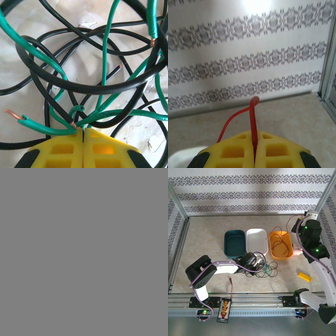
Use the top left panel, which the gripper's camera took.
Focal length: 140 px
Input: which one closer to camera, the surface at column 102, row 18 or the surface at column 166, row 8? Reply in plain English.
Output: the surface at column 102, row 18
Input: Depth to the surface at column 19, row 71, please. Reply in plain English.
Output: Approximately 91 mm.
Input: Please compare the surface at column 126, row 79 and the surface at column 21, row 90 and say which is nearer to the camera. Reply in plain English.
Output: The surface at column 21, row 90, by the look of it.
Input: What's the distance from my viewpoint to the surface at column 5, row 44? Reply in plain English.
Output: Depth: 90 mm.
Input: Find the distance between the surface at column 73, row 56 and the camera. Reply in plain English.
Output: Somewhere near 104 mm.
